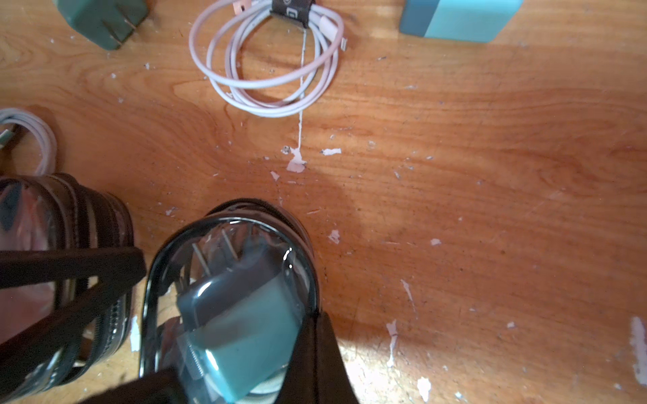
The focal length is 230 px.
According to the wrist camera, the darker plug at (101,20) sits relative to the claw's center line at 0.117 meters up.
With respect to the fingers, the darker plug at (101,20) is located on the left.
